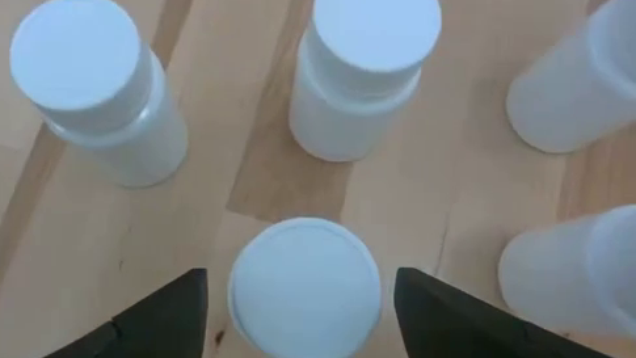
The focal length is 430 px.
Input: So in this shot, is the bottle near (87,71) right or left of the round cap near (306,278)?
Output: left
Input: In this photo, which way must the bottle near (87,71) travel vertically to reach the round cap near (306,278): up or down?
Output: down
